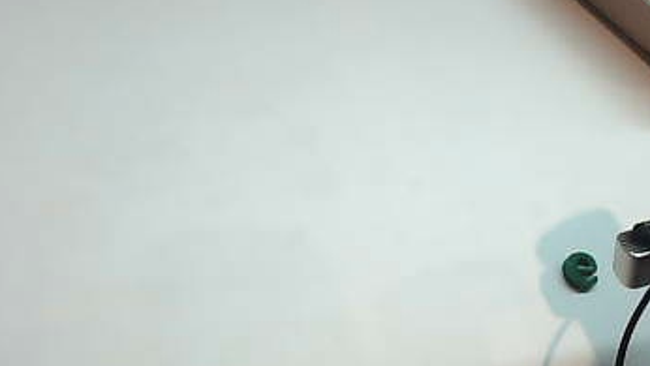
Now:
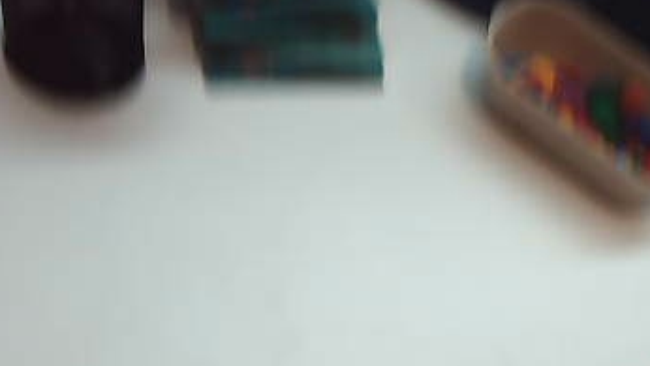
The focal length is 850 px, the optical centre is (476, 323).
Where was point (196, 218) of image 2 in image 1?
[235, 46]
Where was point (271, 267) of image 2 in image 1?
[310, 105]
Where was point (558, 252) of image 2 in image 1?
[607, 119]
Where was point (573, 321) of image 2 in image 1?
[616, 192]
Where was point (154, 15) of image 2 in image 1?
out of view
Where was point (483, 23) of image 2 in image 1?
out of view
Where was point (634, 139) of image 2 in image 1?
out of view
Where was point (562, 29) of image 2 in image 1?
out of view
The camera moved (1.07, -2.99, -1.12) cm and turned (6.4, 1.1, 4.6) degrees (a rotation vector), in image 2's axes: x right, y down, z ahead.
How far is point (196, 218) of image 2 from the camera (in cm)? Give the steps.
Same point in image 1: (235, 46)
Lens distortion: small
Without the rotation = (235, 46) rotated by (-6.4, -1.1, -4.6) degrees = (207, 167)
Disparity in y = 167 - 218 = -51 px
Pixels from centre = 167 - 323 = -156 px
Depth = (focal length * move down - pixels from centre * move ahead) / disparity = (850 * (-2.99) - (-156) * (-1.12)) / (-51) = (-2541.5 - 174.72) / (-51) = -2716.22 / (-51) = 53.3 cm
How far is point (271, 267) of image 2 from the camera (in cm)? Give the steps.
Same point in image 1: (310, 105)
Lens distortion: small
Without the rotation = (310, 105) rotated by (-6.4, -1.1, -4.6) degrees = (284, 217)
Disparity in y = 217 - 267 = -50 px
Pixels from centre = 217 - 323 = -106 px
Depth = (focal length * move down - pixels from centre * move ahead) / disparity = (850 * (-2.99) - (-106) * (-1.12)) / (-50) = (-2541.5 - 118.72) / (-50) = -2660.22 / (-50) = 53.2 cm
